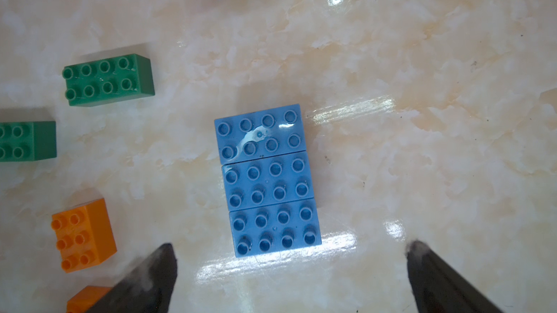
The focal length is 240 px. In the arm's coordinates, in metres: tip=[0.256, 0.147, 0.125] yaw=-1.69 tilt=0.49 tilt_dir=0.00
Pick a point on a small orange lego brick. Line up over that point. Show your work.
Small orange lego brick: at (86, 245)
Spot straight below the gripper: (295, 202)
Error right in the image: about -0.176 m
Error up in the image: about -0.043 m
Image right, in the arm's axes = (cos(yaw), sin(yaw)) = (cos(-1.69), sin(-1.69)) = (-0.119, -0.993)
Image up, in the arm's axes = (-sin(yaw), cos(yaw)) = (0.993, -0.119)
Move = error right * image right + error up * image up = -0.176 * (-0.119, -0.993) + (-0.043) * (0.993, -0.119) = (-0.022, 0.180) m
Goal = tip + move = (0.256, 0.147) + (-0.022, 0.180) = (0.234, 0.327) m
Length of the move = sqrt((-0.022)^2 + 0.180^2) = 0.181 m
Already lined up (within 0.02 m)? 0.181 >= 0.02, so no
